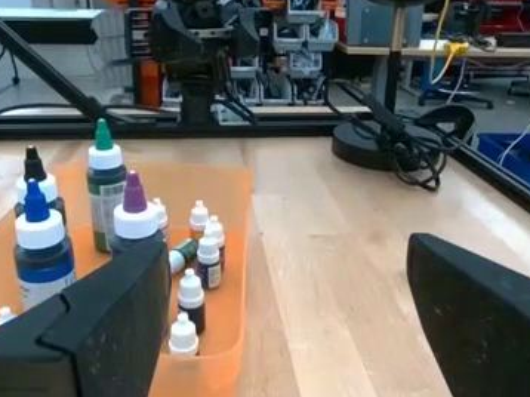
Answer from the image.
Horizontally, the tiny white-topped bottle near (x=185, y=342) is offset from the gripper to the left.
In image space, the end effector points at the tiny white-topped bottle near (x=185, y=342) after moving down.
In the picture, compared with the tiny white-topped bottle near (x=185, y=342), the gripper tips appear higher.
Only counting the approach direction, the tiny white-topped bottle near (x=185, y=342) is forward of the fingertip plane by 0.129 metres.
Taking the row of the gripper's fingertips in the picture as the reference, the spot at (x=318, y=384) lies below it.
